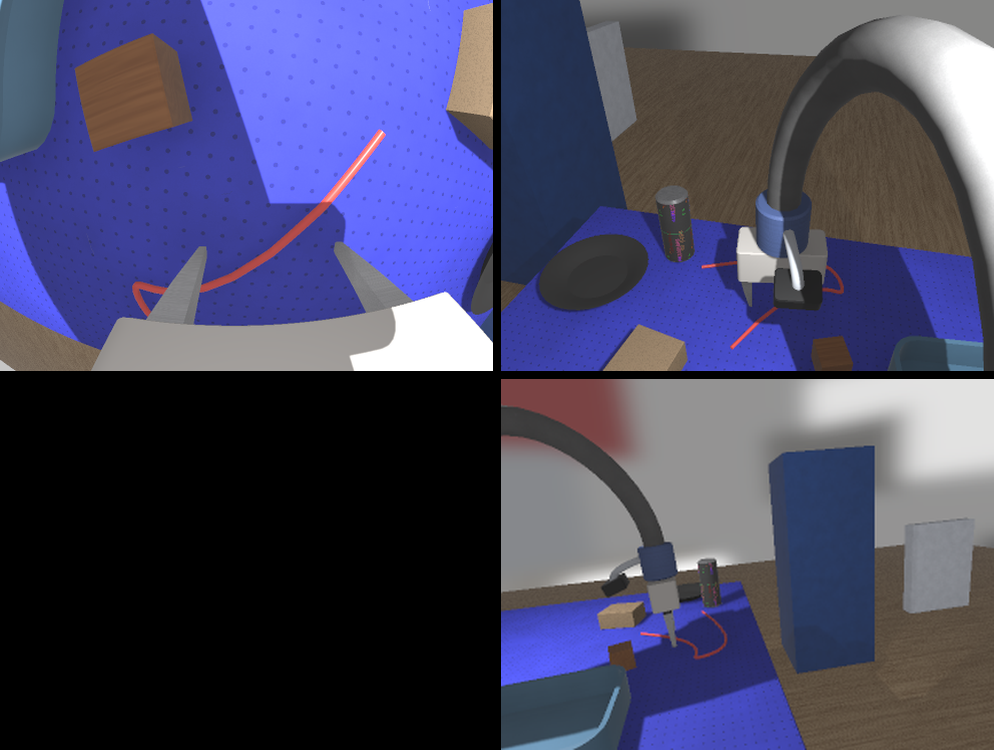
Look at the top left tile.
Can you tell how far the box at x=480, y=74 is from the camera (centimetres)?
around 9.0 centimetres
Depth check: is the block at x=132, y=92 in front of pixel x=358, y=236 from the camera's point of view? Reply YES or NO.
YES
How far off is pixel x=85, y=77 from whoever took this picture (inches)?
around 3.2 inches
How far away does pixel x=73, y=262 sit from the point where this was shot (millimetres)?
around 159 millimetres
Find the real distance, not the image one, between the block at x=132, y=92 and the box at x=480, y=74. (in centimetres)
around 19.5 centimetres
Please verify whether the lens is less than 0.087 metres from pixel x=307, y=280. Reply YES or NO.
NO
